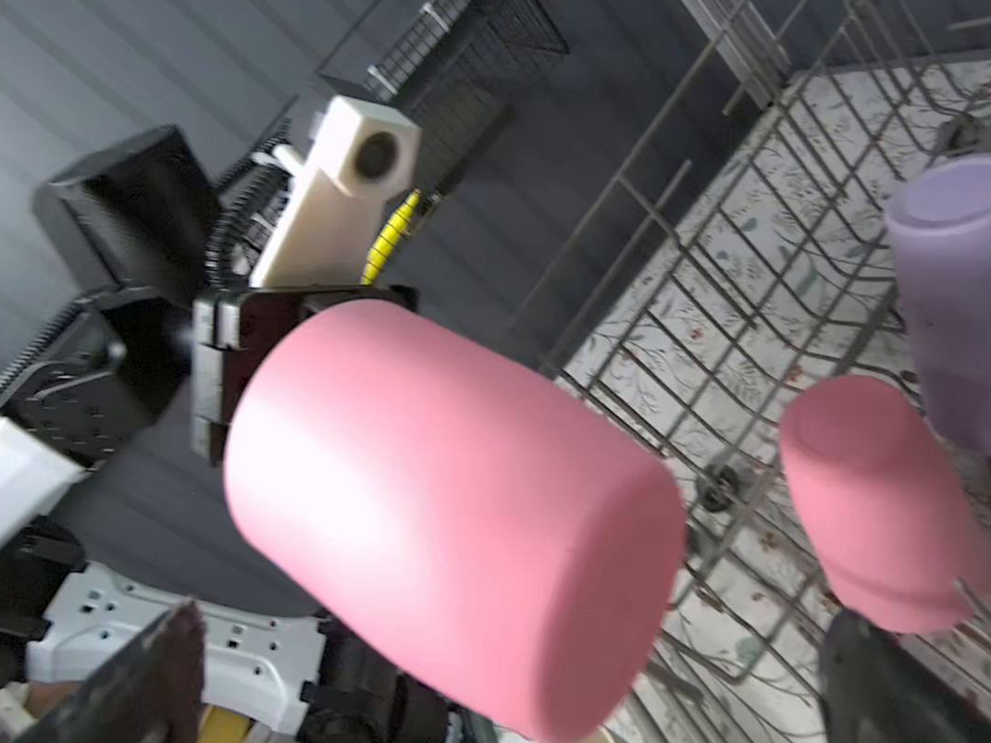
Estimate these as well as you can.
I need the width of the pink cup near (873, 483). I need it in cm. 7.0 centimetres
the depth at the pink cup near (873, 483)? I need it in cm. 26.8 centimetres
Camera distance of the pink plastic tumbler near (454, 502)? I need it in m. 0.126 metres
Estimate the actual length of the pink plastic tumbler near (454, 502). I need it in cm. 11.4 centimetres
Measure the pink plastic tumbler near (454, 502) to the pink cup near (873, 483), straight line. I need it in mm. 222 millimetres
